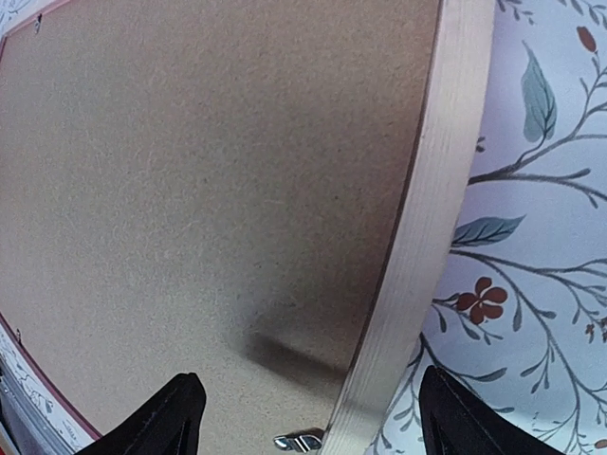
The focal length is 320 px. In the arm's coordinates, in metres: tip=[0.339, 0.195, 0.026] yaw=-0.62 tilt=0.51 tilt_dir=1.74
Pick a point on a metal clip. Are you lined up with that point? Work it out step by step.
Metal clip: pixel (306, 441)
Going straight down, the gripper lands at: (318, 378)
Offset right in the picture ≈ -0.005 m
Offset up in the picture ≈ -0.031 m
Picture right, in the arm's axes = (cos(yaw), sin(yaw)) = (cos(-0.62), sin(-0.62)) = (0.814, -0.581)
Picture up, in the arm's axes = (-sin(yaw), cos(yaw)) = (0.581, 0.814)
Move = offset right · picture right + offset up · picture up = -0.005 · (0.814, -0.581) + (-0.031) · (0.581, 0.814) = (-0.022, -0.022) m
Goal = tip + move = (0.339, 0.195) + (-0.022, -0.022) = (0.317, 0.173) m
Length of the move = √((-0.022)² + (-0.022)²) = 0.031 m
Lined up (within 0.02 m)? 0.031 ≥ 0.02, so no
